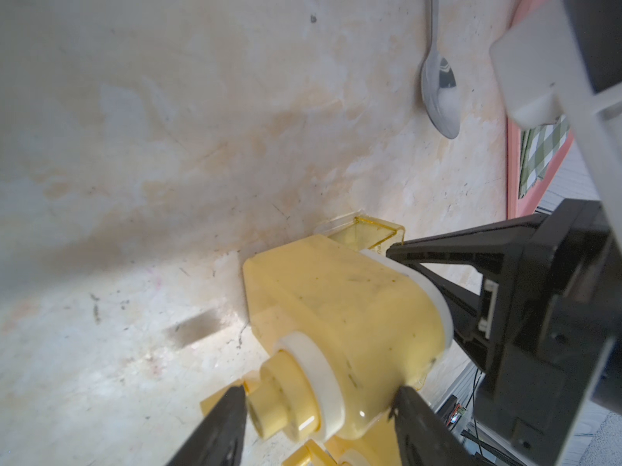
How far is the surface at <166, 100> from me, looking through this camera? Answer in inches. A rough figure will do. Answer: roughly 4in
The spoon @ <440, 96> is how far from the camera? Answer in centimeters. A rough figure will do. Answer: roughly 18cm
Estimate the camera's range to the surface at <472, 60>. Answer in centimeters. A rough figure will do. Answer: roughly 21cm
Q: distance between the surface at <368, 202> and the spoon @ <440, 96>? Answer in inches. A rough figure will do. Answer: roughly 3in
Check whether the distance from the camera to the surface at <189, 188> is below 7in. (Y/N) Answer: Y
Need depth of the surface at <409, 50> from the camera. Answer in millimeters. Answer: roughly 162mm
